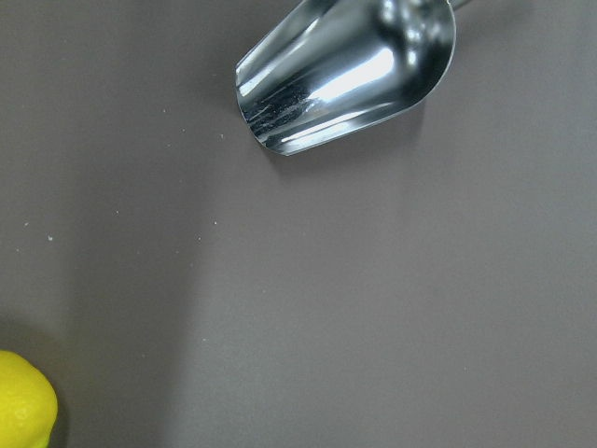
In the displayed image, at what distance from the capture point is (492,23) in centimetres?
31.4

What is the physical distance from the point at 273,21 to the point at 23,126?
7.59 inches

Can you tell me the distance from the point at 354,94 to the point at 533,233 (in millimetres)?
172

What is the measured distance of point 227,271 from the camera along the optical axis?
12.55 inches

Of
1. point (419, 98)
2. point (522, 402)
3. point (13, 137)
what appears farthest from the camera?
point (522, 402)

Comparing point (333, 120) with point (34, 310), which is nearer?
point (333, 120)

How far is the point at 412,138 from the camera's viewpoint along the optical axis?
31.7 centimetres

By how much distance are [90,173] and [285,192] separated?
141 mm

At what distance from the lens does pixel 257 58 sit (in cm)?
29.0

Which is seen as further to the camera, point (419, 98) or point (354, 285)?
point (354, 285)

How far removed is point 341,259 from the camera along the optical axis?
0.32 metres

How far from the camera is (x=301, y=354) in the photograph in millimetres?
326

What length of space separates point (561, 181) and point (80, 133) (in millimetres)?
354

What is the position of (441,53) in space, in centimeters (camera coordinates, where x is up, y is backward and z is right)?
(10.8, -27.5, 9.1)

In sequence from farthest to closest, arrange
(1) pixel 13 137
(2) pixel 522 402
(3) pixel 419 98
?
1. (2) pixel 522 402
2. (1) pixel 13 137
3. (3) pixel 419 98

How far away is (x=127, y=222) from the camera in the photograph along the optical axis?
0.31m

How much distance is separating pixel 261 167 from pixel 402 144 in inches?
4.13

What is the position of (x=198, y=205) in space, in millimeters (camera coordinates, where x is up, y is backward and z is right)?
(12, -315, -74)

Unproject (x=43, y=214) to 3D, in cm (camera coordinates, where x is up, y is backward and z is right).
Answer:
(0.6, -31.0, -18.5)

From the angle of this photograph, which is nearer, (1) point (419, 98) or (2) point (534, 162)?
(1) point (419, 98)

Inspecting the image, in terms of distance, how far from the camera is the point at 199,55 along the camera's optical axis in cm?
30.7

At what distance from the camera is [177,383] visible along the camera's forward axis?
1.061 ft

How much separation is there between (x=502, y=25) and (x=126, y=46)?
0.889 ft
